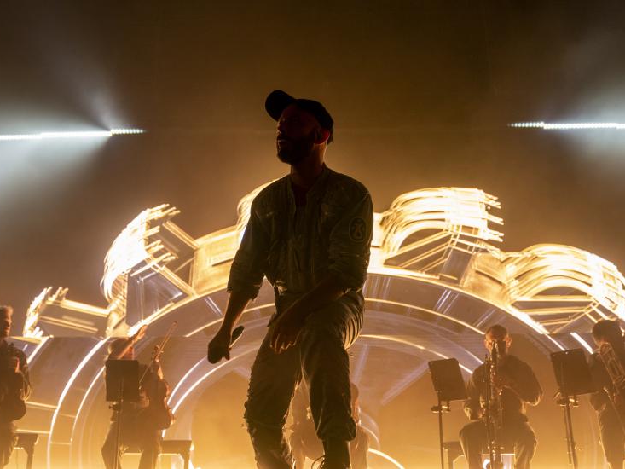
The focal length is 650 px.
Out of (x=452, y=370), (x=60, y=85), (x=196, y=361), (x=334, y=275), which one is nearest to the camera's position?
(x=334, y=275)

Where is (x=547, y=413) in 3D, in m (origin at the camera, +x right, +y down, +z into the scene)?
(2.17, 1.65, 6.03)

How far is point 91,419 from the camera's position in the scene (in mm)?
5979

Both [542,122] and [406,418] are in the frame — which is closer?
[406,418]

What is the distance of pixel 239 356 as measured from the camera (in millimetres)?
6364

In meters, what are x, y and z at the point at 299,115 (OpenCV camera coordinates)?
(-0.05, -0.43, 2.32)

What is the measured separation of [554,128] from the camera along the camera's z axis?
7486 mm

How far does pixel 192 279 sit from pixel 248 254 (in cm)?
457

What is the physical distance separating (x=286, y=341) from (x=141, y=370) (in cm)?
422

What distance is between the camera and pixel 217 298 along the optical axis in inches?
266

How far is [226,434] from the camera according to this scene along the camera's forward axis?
5994mm

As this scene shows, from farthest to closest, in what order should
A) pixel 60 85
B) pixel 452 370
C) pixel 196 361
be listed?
pixel 60 85 > pixel 196 361 > pixel 452 370

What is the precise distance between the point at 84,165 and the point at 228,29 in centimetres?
234

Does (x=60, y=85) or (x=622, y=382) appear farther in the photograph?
(x=60, y=85)

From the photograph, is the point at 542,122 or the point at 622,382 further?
the point at 542,122

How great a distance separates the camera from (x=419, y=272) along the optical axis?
6.76 metres

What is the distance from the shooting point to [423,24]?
7.15 m

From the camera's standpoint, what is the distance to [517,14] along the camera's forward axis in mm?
7114

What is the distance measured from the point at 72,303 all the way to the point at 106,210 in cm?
114

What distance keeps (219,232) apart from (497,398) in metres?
3.37

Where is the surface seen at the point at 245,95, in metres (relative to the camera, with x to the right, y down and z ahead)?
(-0.78, -1.63, 7.53)

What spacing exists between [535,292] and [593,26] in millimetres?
2918

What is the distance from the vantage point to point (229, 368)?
6252mm
